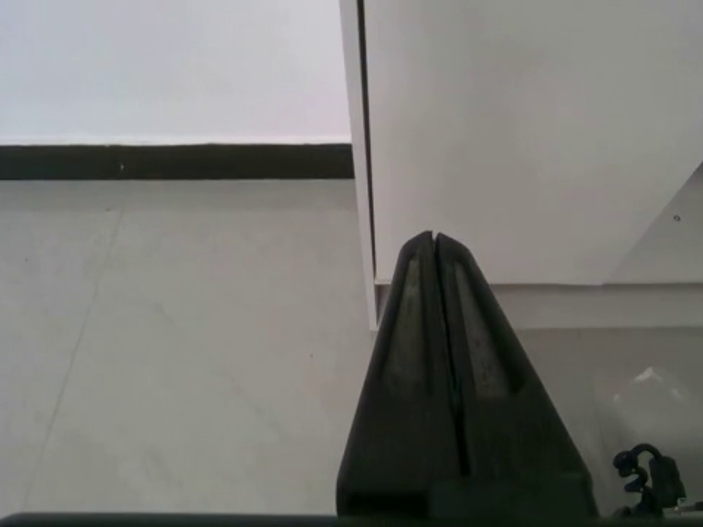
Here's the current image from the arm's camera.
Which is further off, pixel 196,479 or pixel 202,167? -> pixel 202,167
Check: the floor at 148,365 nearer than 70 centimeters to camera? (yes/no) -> yes
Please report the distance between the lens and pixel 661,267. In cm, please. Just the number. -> 43.7
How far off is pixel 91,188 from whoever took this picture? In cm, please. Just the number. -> 68.3
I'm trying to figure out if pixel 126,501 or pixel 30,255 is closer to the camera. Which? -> pixel 126,501
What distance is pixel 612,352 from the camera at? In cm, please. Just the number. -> 52.8
